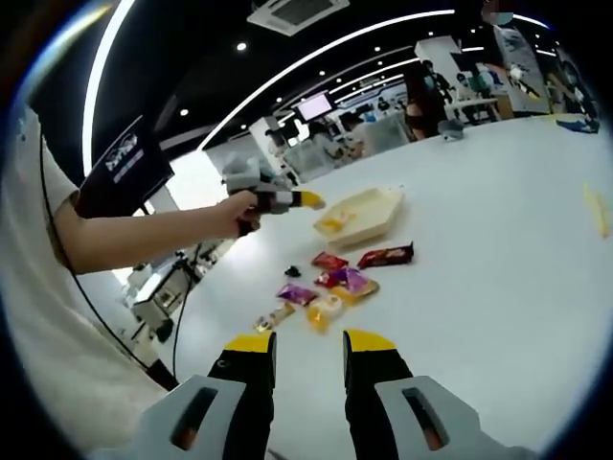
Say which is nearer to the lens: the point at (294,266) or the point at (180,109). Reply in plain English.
Measured from the camera, the closer of the point at (294,266) and the point at (180,109) is the point at (294,266).

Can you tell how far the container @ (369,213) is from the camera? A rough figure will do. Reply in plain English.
In this image, the depth of the container @ (369,213) is roughly 0.5m.

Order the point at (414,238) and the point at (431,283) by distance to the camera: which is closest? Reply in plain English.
Between the point at (414,238) and the point at (431,283), the one that comes first in depth is the point at (431,283).

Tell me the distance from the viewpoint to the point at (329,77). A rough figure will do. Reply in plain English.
The camera's distance to the point at (329,77) comes out to 4.1m.

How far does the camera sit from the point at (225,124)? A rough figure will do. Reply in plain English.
The point at (225,124) lies at roughly 4.1m from the camera.

